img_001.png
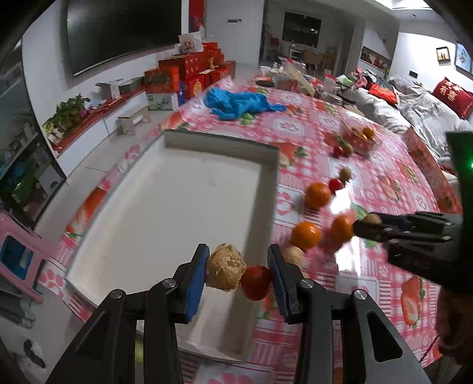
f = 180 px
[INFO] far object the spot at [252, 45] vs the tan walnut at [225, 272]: the spot at [252, 45]
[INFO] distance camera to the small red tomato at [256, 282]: 103 mm
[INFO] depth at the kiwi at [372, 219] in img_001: 158 mm
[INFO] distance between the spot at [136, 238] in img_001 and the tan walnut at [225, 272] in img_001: 154 mm
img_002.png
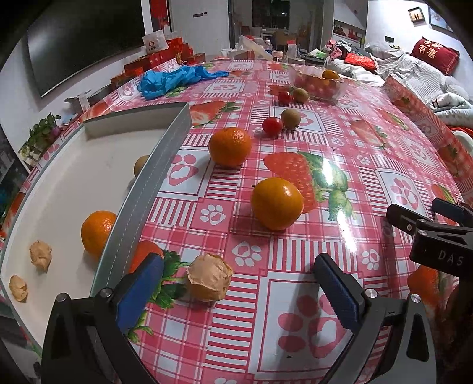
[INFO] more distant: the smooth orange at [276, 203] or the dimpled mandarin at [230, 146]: the dimpled mandarin
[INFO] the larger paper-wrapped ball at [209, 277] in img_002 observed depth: 89 mm
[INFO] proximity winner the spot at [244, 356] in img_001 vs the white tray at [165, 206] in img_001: the spot at [244, 356] in img_001
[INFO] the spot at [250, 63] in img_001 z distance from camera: 3510 mm
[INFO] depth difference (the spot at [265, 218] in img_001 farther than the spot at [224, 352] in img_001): 100 mm
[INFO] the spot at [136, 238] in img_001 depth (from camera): 198 mm
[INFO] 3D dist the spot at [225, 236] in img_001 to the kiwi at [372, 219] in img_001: 171 mm
